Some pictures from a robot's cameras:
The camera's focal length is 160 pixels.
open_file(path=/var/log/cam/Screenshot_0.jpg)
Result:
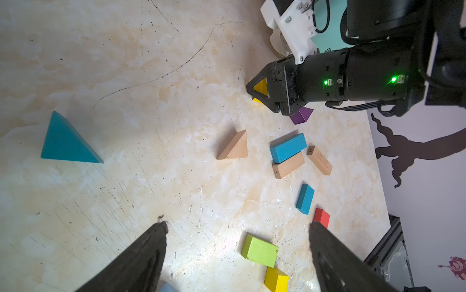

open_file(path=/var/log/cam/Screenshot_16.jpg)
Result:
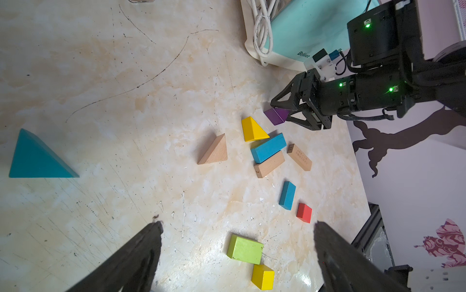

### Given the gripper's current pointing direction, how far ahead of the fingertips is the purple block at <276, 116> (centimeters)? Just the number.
27.0

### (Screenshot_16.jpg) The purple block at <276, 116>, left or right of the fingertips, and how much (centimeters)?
right: 9.0

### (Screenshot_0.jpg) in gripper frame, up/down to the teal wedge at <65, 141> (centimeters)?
up: 2.0

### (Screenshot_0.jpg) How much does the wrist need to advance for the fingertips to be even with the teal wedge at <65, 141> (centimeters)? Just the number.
6.7

